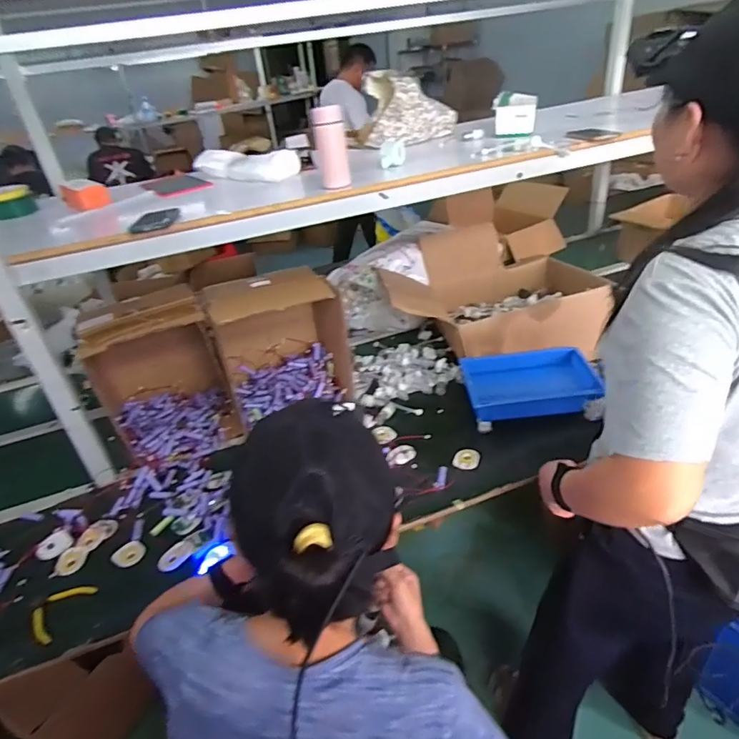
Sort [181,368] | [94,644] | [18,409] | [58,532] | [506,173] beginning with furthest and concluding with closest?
1. [18,409]
2. [181,368]
3. [506,173]
4. [58,532]
5. [94,644]

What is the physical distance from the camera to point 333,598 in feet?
1.442

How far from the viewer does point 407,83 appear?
4.669 feet

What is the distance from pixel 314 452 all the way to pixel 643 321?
394 mm

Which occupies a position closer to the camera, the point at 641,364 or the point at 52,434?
the point at 641,364

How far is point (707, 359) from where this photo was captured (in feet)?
1.627

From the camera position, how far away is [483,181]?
116.3 centimetres

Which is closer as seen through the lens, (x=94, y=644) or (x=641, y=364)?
(x=641, y=364)

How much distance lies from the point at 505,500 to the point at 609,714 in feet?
1.984

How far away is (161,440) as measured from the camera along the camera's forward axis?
3.879ft

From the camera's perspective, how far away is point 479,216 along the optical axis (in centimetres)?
221.8

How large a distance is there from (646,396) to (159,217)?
3.352 feet

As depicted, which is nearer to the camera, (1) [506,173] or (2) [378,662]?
(2) [378,662]

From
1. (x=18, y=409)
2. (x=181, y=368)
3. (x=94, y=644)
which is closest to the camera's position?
(x=94, y=644)

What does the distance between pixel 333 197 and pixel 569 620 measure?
38.10 inches

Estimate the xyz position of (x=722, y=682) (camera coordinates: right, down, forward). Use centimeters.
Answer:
(77.8, 69.2, 107.9)

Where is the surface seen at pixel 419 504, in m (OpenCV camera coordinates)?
(0.102, 0.272, 0.987)

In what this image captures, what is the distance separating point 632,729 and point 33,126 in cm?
230.2

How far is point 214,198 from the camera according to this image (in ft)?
4.795

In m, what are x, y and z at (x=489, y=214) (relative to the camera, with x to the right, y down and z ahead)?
(0.550, -0.710, 2.232)

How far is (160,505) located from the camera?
106.7cm

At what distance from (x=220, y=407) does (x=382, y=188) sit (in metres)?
0.715

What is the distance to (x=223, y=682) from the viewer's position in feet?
1.580
